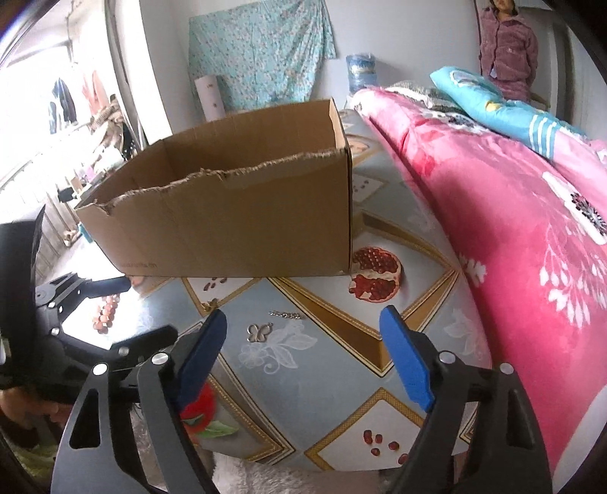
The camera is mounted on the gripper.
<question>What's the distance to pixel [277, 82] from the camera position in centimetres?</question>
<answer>around 168.6 cm</answer>
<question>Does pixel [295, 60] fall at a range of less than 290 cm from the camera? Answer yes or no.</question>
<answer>yes</answer>
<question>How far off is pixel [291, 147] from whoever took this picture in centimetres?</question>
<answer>around 32.9 cm</answer>
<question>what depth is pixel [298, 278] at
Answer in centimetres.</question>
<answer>around 20.8 cm</answer>
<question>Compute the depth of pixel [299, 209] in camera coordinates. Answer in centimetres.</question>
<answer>around 15.5 cm</answer>
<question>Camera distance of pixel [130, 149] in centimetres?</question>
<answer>around 151.7 cm</answer>
